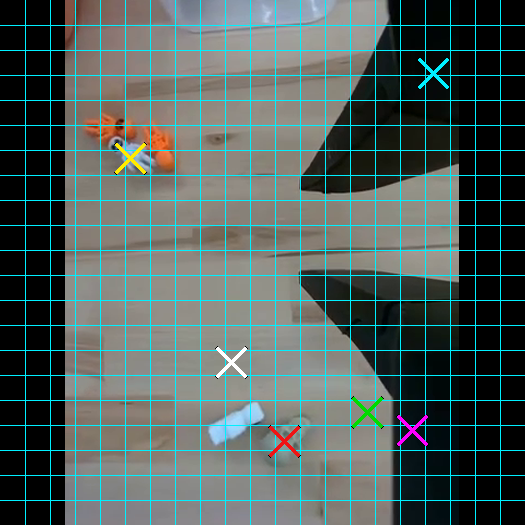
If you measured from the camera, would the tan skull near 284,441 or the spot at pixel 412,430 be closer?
the spot at pixel 412,430
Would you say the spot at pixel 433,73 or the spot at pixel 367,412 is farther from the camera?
the spot at pixel 367,412
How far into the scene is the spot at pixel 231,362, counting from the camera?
233 millimetres
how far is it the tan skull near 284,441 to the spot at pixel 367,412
56 millimetres
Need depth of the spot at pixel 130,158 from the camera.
237 millimetres
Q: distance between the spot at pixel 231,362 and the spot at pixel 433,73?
209 millimetres
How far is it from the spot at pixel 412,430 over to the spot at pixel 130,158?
243 millimetres
